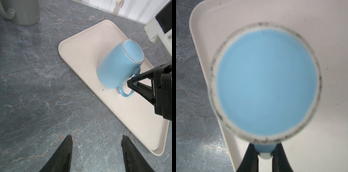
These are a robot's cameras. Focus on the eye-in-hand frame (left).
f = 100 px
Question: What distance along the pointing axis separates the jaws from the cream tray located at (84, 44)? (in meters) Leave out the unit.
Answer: 0.24

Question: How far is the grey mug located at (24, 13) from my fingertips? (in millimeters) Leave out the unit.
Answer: 281

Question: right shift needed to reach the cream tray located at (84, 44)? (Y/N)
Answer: N.

